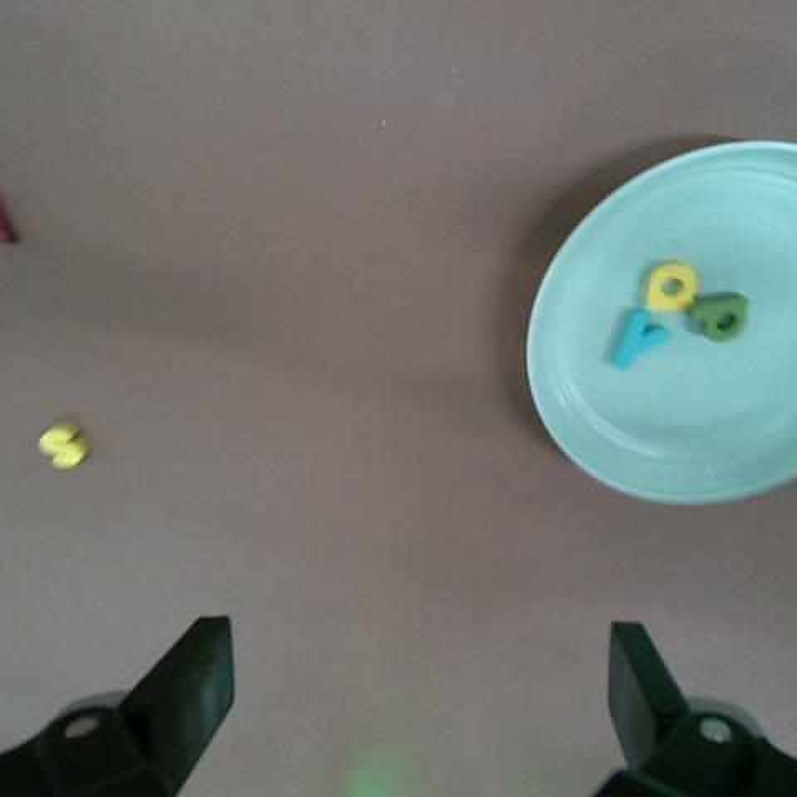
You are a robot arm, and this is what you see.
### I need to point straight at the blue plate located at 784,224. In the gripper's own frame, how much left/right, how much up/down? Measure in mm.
To line the gripper up with the blue plate located at 784,224 in its own frame, it should move 170 mm to the right and 129 mm up.

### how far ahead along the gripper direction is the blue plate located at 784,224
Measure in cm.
About 16.9 cm.

